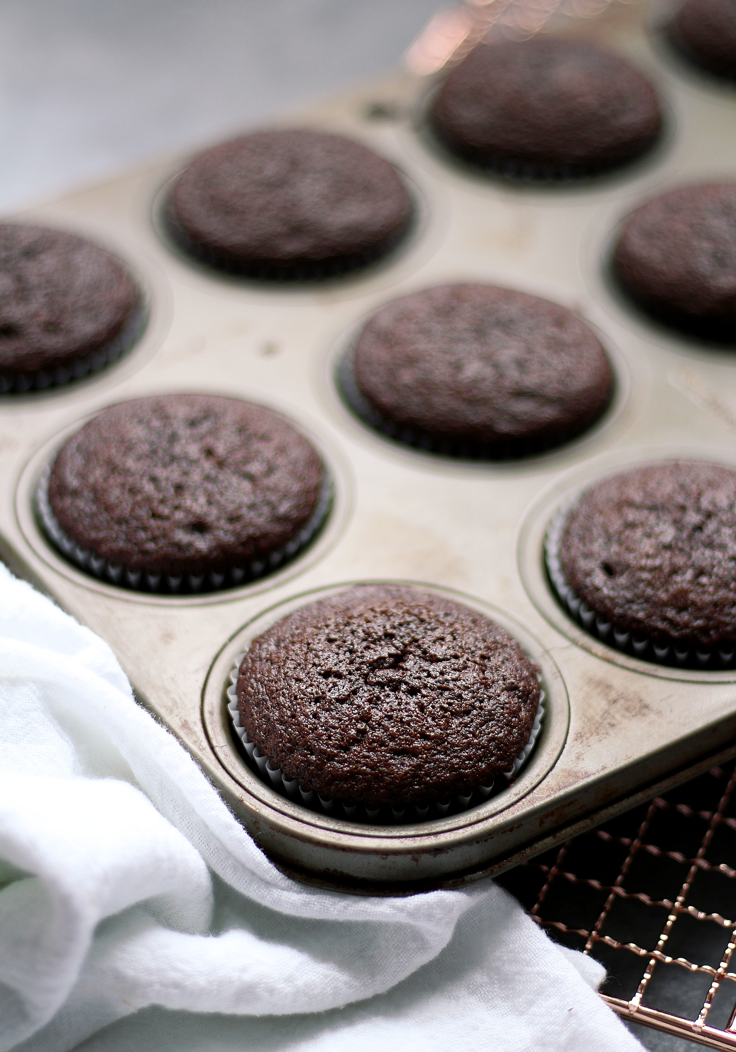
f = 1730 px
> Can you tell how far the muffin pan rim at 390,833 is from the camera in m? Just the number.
0.353
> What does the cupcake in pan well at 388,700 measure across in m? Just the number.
0.064
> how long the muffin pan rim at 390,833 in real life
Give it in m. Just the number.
0.078
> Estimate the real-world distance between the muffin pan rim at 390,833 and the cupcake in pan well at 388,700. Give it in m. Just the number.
0.030
